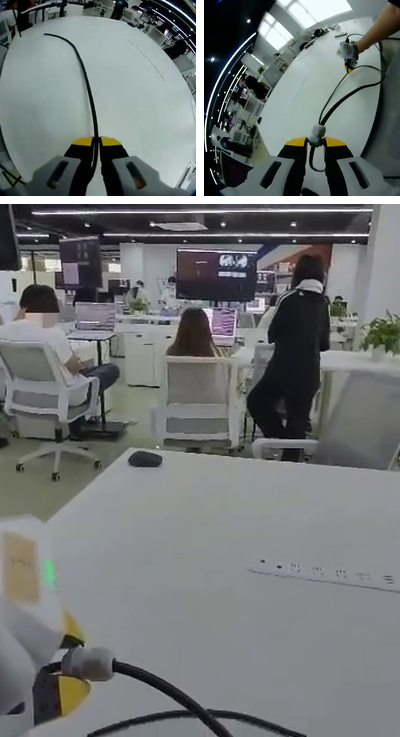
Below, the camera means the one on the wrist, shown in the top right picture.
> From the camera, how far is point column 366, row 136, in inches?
Around 9.0 inches.
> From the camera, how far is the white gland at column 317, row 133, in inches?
Around 4.5 inches.
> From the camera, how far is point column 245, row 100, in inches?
Around 81.6 inches.
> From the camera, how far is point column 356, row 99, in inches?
Around 13.1 inches.
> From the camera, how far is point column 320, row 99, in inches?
Around 19.3 inches.
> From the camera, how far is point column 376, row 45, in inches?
Around 14.2 inches.
